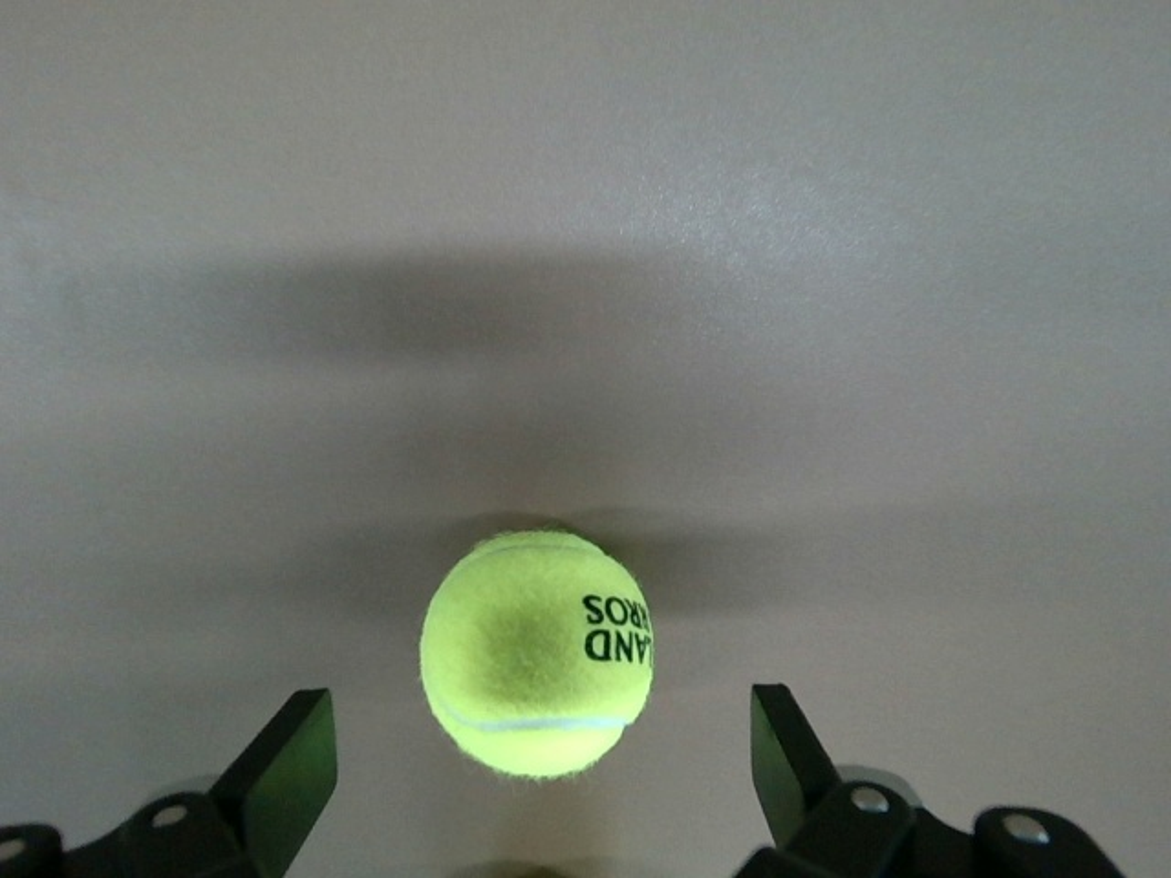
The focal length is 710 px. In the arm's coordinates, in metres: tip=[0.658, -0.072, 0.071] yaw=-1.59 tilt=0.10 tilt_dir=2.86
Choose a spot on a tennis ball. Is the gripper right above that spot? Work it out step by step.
Tennis ball: at (538, 653)
Where the gripper would land: (550, 651)
Error right in the picture ~ -0.003 m
Error up in the picture ~ -0.001 m
Picture right, in the arm's axes = (cos(yaw), sin(yaw)) = (cos(-1.59), sin(-1.59)) = (-0.019, -1.000)
Picture up, in the arm's axes = (-sin(yaw), cos(yaw)) = (1.000, -0.019)
Move = error right * picture right + error up * picture up = -0.003 * (-0.019, -1.000) + (-0.001) * (1.000, -0.019) = (-0.001, 0.003) m
New position = tip + move = (0.658, -0.072) + (-0.001, 0.003) = (0.657, -0.069) m
Length of the move = sqrt((-0.001)**2 + 0.003**2) = 0.003 m
Lined up (within 0.02 m)? 0.003 < 0.02, so yes
